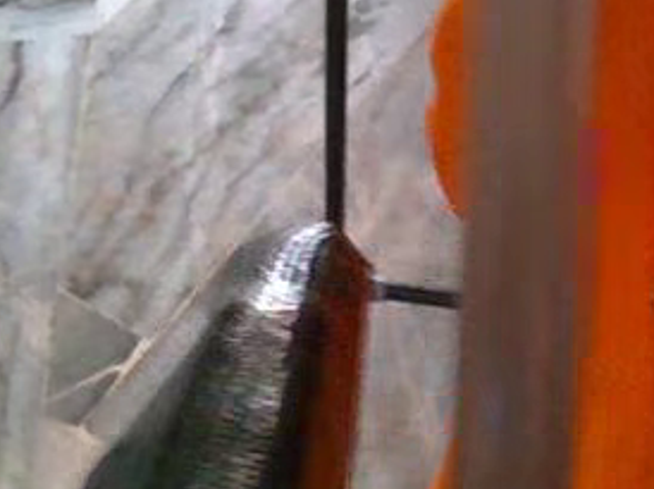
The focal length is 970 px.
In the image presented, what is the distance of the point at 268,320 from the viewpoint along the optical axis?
0.080m

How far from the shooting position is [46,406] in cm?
89.1

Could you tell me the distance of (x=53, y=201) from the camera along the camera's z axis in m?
1.008

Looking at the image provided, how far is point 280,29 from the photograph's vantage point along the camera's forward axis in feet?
3.657

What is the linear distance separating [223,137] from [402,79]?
20.4cm

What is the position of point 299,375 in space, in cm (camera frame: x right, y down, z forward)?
(-0.2, 1.0, 7.5)

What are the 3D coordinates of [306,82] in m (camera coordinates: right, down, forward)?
(-0.020, -0.177, 1.070)

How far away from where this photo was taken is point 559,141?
80 millimetres

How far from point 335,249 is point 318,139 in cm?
93.6

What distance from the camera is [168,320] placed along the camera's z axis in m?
0.928

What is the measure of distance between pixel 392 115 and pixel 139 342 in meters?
0.352

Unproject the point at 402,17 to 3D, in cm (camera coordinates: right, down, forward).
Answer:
(8.8, -26.0, 111.4)

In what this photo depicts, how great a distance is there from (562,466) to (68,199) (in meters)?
0.976

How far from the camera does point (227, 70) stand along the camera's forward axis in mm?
1088

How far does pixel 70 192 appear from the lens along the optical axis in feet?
3.321

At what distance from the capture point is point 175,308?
3.062 feet

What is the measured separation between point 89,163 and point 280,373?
0.991 metres
